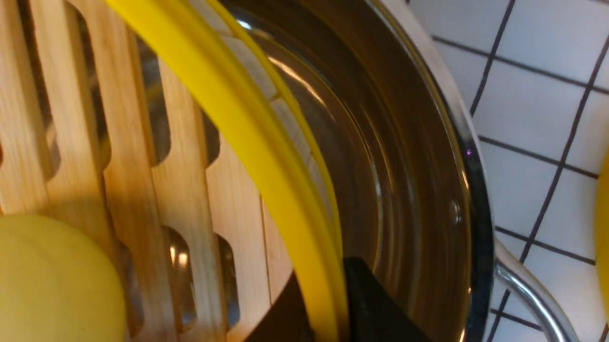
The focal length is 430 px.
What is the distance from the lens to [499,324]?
0.207 metres

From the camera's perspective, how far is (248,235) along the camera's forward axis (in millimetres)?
118

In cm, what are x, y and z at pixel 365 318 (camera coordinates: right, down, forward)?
(1.0, 2.7, 8.3)

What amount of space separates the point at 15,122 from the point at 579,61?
22.2 cm

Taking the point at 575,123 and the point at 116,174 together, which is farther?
the point at 575,123

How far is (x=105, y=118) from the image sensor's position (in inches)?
4.62

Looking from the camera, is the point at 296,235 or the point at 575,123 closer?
the point at 296,235

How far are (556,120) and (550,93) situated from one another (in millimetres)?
13

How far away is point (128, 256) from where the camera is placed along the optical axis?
127 mm

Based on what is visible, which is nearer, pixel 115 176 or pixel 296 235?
pixel 296 235

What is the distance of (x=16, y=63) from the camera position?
0.116 m

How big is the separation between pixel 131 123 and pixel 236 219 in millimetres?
38

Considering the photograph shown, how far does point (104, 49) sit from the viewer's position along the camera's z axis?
113mm

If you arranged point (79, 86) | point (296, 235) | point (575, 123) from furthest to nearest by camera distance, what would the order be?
point (575, 123)
point (79, 86)
point (296, 235)

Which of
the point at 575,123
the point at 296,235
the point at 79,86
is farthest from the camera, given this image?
the point at 575,123

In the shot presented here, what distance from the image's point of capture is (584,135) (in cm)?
19.9

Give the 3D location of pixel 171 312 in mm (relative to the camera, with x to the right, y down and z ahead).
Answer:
(-42, 40, 129)

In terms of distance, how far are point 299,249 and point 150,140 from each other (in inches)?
2.63

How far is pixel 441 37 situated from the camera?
207 mm

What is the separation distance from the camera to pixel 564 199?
201 mm

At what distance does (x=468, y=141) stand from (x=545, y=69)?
0.091m

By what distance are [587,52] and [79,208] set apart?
21.6 cm

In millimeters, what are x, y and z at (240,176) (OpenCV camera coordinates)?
(-19, -1, 115)
